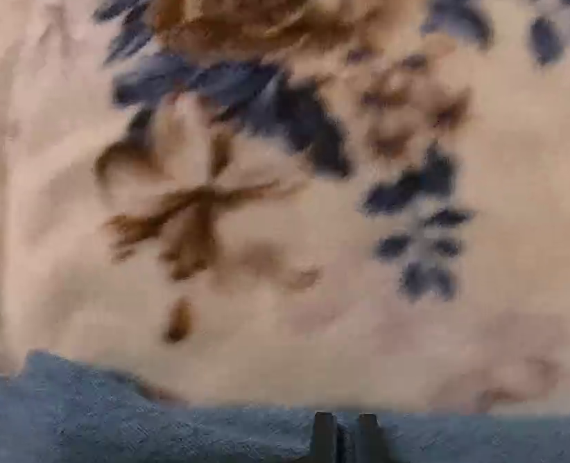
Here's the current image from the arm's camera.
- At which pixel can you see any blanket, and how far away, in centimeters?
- (557, 193), 9.9 cm
